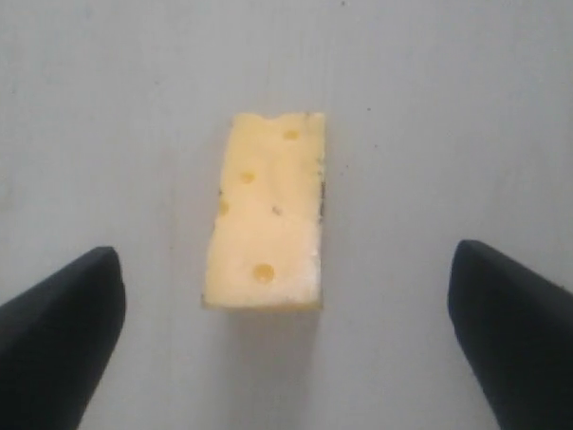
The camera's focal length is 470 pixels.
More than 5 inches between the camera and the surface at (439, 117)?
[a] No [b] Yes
[b] Yes
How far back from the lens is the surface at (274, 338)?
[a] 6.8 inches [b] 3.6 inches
[a] 6.8 inches
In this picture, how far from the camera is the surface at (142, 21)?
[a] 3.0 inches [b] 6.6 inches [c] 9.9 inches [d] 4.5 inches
[b] 6.6 inches
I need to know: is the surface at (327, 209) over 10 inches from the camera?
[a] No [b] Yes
[a] No
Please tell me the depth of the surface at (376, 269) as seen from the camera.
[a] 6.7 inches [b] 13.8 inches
[a] 6.7 inches
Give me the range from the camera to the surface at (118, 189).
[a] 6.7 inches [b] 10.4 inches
[a] 6.7 inches
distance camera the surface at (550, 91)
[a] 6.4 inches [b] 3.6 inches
[a] 6.4 inches
